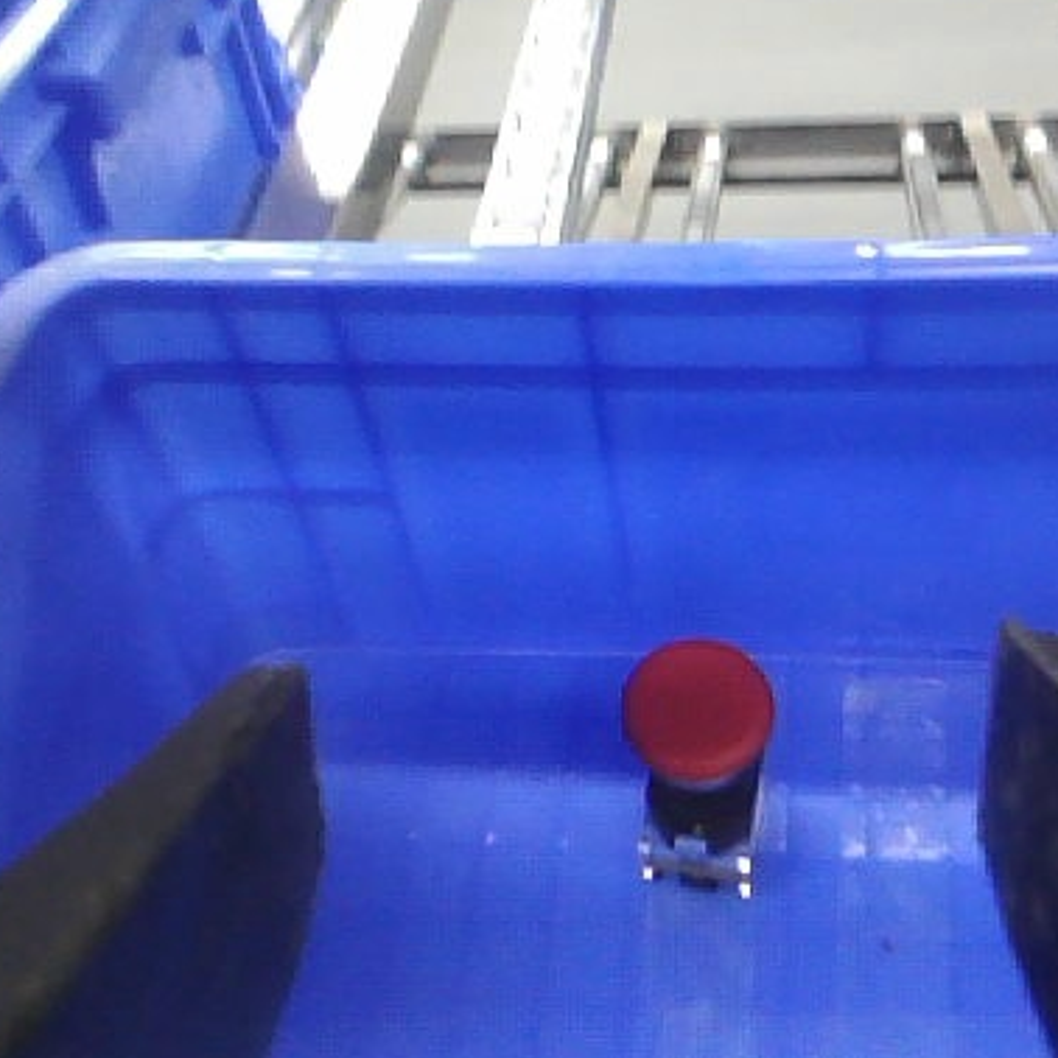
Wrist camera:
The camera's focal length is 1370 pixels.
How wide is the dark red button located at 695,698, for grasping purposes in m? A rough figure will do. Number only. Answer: 0.04
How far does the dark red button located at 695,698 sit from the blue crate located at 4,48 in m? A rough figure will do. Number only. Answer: 0.28
